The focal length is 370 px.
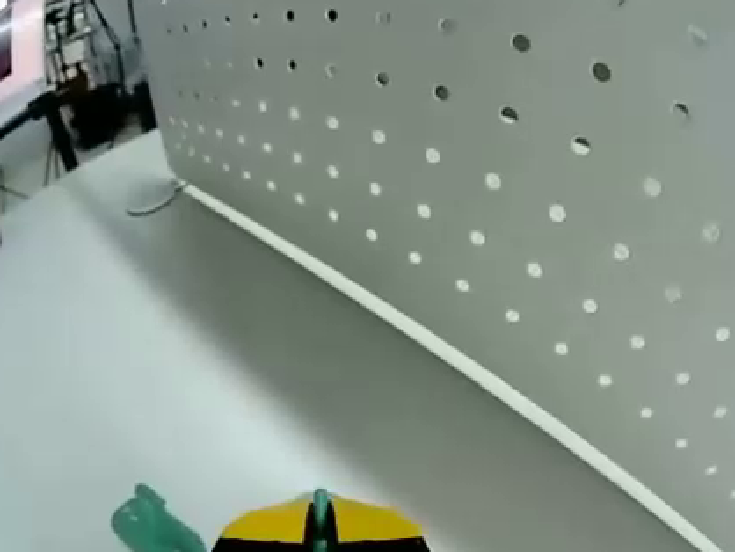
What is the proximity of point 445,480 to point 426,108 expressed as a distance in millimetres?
157

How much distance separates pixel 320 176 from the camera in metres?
0.20

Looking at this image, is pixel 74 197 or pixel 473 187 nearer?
pixel 473 187

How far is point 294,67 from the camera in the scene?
0.17 m

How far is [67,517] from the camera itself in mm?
106

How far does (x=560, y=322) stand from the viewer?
0.463 ft

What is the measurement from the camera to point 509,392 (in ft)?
0.59

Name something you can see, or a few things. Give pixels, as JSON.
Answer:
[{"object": "green hook", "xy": [319, 510]}]

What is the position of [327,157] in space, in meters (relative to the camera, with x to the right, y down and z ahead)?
(-0.019, -0.061, 0.183)

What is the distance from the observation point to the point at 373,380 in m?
0.18

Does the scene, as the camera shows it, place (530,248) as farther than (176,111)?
No

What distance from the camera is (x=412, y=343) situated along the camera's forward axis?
0.669ft

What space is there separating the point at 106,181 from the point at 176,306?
0.855ft

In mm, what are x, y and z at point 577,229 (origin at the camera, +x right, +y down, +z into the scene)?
(75, -19, 118)

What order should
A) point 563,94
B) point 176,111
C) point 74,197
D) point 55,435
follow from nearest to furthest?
point 563,94
point 55,435
point 176,111
point 74,197

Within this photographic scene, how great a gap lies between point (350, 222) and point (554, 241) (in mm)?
107

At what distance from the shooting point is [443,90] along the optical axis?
125mm

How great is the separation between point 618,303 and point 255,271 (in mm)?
207
